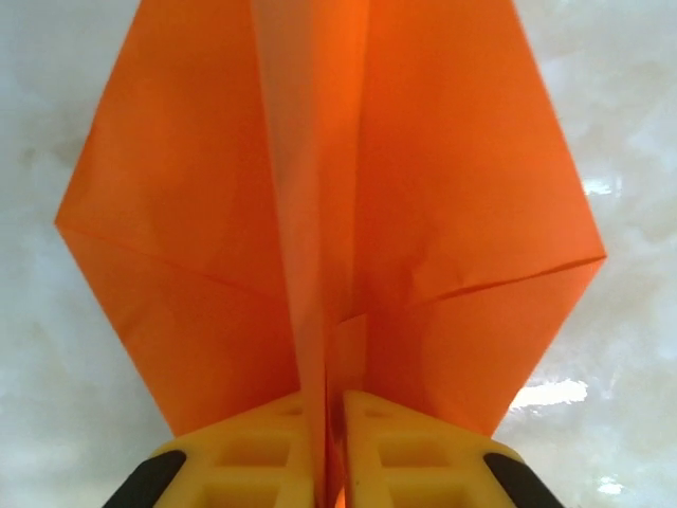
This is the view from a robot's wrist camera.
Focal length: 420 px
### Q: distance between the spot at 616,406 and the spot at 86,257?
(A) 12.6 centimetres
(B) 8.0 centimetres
(A) 12.6 centimetres

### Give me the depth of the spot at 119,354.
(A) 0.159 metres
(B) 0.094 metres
(B) 0.094 metres

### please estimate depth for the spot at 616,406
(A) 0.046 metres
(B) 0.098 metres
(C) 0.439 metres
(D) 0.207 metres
(B) 0.098 metres

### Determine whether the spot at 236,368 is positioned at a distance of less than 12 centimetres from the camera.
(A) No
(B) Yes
(B) Yes

